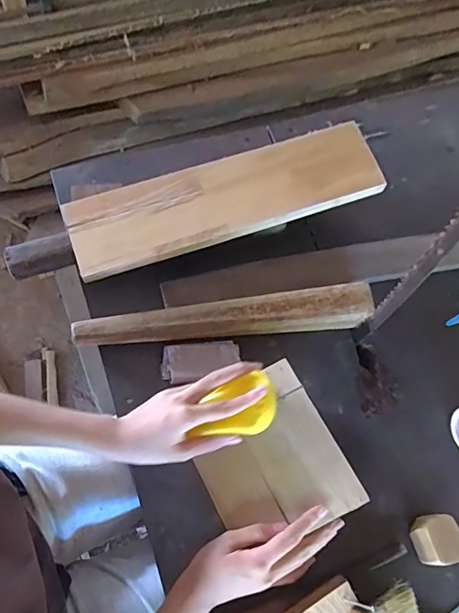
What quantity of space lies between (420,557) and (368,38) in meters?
1.50

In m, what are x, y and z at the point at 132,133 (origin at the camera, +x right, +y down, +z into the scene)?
(-0.308, -0.499, 1.478)

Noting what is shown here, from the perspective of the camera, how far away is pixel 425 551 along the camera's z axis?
501mm

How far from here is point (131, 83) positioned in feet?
4.58

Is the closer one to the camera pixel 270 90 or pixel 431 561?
pixel 431 561

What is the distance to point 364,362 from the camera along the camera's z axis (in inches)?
23.84

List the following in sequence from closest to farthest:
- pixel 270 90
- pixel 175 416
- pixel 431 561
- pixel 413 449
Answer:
pixel 175 416
pixel 431 561
pixel 413 449
pixel 270 90

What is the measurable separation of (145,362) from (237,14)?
1222mm

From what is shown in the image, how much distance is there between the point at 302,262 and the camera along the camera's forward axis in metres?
0.63

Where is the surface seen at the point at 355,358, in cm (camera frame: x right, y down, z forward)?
(15.6, 7.4, 60.4)

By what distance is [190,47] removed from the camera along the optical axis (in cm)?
142.4

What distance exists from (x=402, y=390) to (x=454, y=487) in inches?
5.09

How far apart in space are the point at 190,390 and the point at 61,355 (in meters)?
0.93

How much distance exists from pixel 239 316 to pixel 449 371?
0.27 m

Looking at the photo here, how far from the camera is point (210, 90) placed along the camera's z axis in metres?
1.46

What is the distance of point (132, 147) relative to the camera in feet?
4.90

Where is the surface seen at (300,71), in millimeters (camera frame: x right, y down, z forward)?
(188, -651, 1532)

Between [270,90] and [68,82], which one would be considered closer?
[68,82]

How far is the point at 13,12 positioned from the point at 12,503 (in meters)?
1.35

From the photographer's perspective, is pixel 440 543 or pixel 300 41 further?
pixel 300 41

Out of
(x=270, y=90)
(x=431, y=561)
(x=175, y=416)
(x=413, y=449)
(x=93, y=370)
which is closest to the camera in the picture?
(x=175, y=416)

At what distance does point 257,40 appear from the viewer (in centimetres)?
148.1

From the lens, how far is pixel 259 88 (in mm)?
1502
